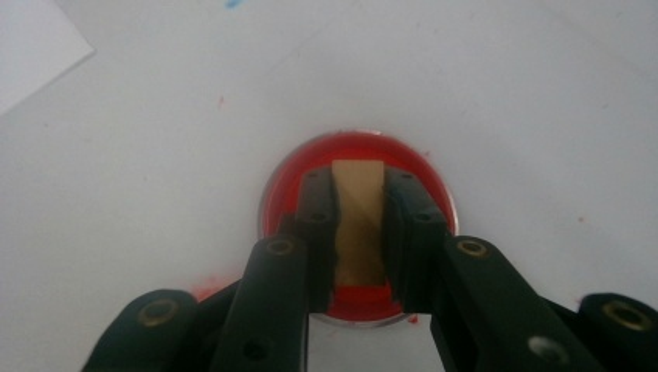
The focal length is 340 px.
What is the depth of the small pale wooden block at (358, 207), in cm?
9.9
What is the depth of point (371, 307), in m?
0.124
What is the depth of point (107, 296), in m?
0.139
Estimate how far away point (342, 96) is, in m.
0.165
